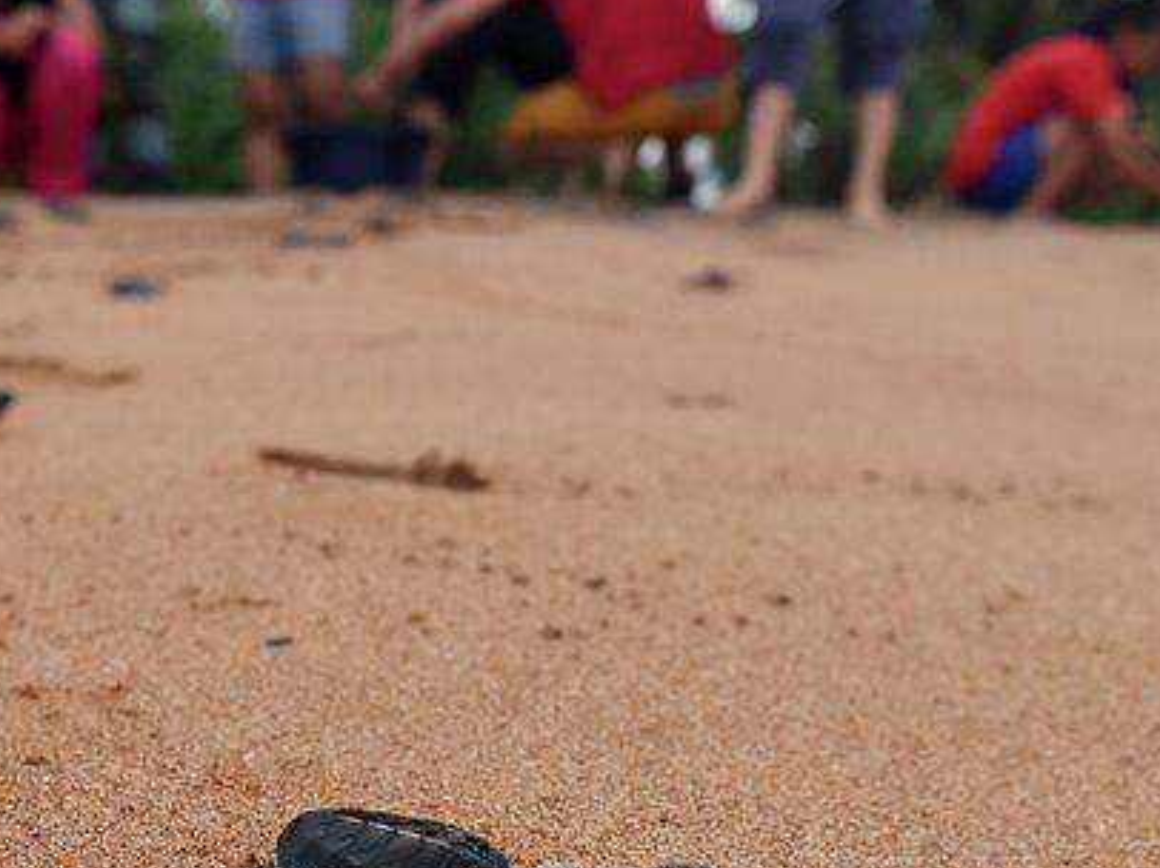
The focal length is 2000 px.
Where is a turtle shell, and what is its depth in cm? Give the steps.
Position in the image: (378, 863)
Edge pixels: (275, 863), (507, 863)
Size in pixels = 507 - 275 = 232 px
Real size: about 3.7 cm
Depth = focal length * real size / size in pixels = 2000 * 3.7 / 232 = 31.9 cm
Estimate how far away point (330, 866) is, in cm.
31.7
